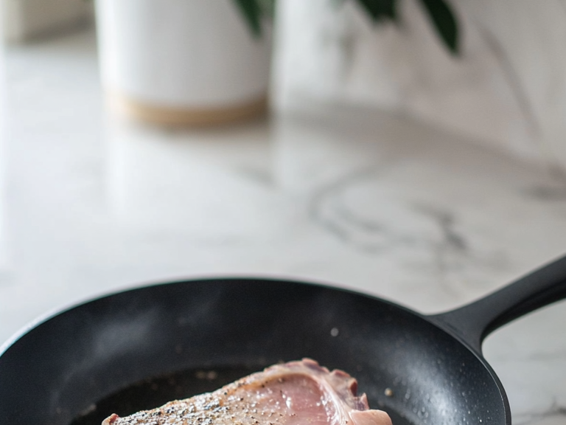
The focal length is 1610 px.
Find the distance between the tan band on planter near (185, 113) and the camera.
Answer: Estimated at 1.31 m.
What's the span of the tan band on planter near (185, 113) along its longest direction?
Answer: Around 0.12 m long.
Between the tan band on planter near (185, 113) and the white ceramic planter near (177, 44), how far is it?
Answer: They're about 0.07 m apart.
